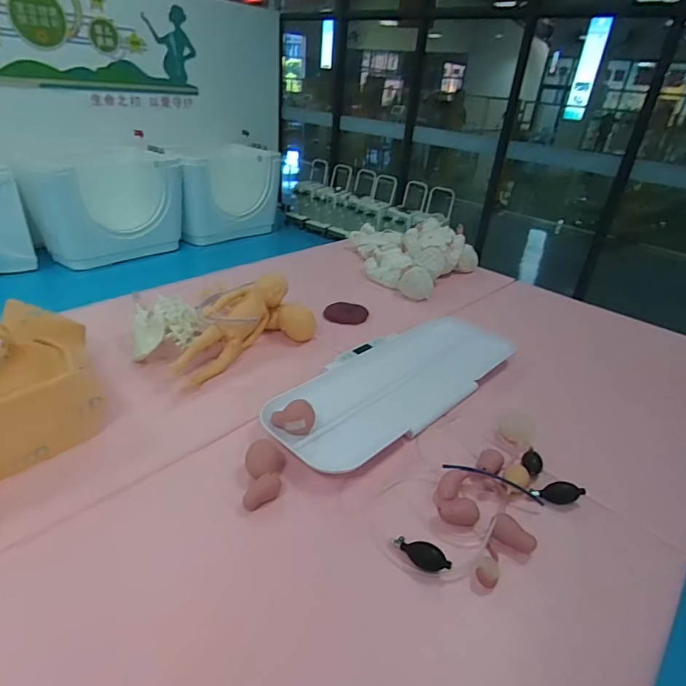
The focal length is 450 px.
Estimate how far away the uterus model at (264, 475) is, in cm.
84.1
